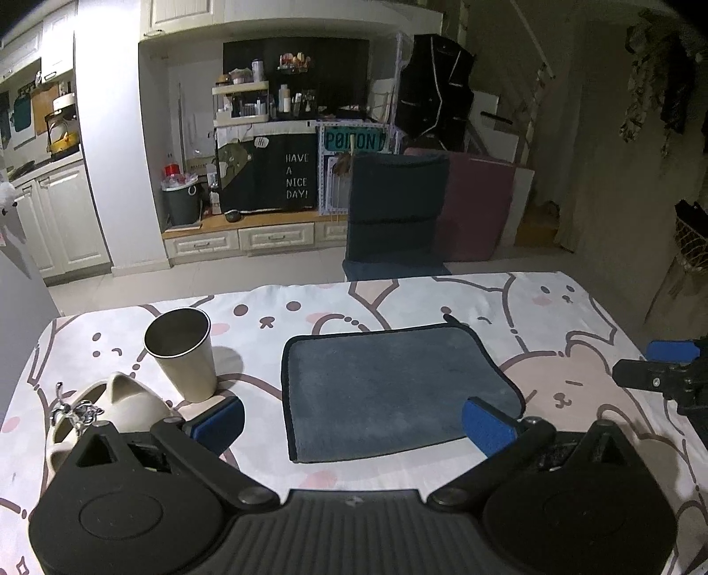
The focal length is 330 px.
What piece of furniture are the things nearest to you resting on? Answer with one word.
Table

How far does the camera sit from the metal cup seen at column 184, row 354 in cm?
31.5

In the actual world, the cream cat-shaped bowl seen at column 111, row 412 is how far from the dark chair seen at column 394, row 212 in cm?
110.8

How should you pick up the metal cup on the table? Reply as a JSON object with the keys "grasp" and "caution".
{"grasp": "close the fingers around the sides of the cup", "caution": "grip gently and keep it upright in case there is something inside"}

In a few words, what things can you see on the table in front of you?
Metal cup, cat-shaped dish, dark grey cloth

Compare the towel seen at column 390, row 385 with the surface at column 409, row 467: which one is closer to the camera?
surface at column 409, row 467

Given the cream cat-shaped bowl seen at column 111, row 412 and the dark chair seen at column 394, row 212, return the one closer to the camera.
cream cat-shaped bowl

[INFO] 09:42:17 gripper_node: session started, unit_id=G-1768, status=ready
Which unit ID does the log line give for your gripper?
The log line gives the unit ID as G-1768.

